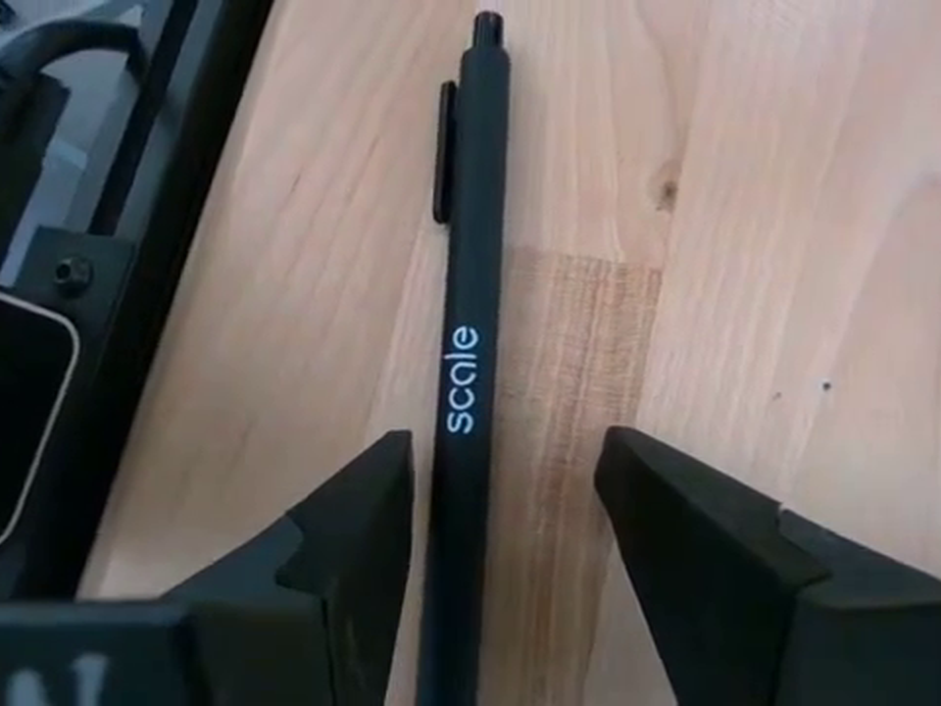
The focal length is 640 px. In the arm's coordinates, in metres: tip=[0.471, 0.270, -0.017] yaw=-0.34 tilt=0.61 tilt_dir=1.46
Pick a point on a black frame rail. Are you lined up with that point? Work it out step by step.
Black frame rail: at (173, 136)
Going straight down, the gripper lands at: (523, 459)
Gap right in the picture ~ -0.062 m
Gap up in the picture ~ 0.058 m
Picture right, in the arm's axes = (cos(yaw), sin(yaw)) = (cos(-0.34), sin(-0.34)) = (0.943, -0.333)
Picture up, in the arm's axes = (-sin(yaw), cos(yaw)) = (0.333, 0.943)
Move = gap right * picture right + gap up * picture up = -0.062 * (0.943, -0.333) + 0.058 * (0.333, 0.943) = (-0.039, 0.075) m
New position = tip + move = (0.471, 0.270) + (-0.039, 0.075) = (0.432, 0.345) m
Distance to move = sqrt((-0.039)**2 + 0.075**2) = 0.085 m
Lined up (within 0.02 m)? 0.085 >= 0.02, so no
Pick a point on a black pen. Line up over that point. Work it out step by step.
Black pen: at (465, 295)
Going straight down, the gripper lands at: (523, 459)
Gap right in the picture ~ -0.007 m
Gap up in the picture ~ 0.024 m
Picture right, in the arm's axes = (cos(yaw), sin(yaw)) = (cos(-0.34), sin(-0.34)) = (0.943, -0.333)
Picture up, in the arm's axes = (-sin(yaw), cos(yaw)) = (0.333, 0.943)
Move = gap right * picture right + gap up * picture up = -0.007 * (0.943, -0.333) + 0.024 * (0.333, 0.943) = (0.001, 0.025) m
New position = tip + move = (0.471, 0.270) + (0.001, 0.025) = (0.472, 0.295) m
Distance to move = sqrt(0.001**2 + 0.025**2) = 0.025 m
Lined up before moving (within 0.02 m)? 0.025 >= 0.02, so no
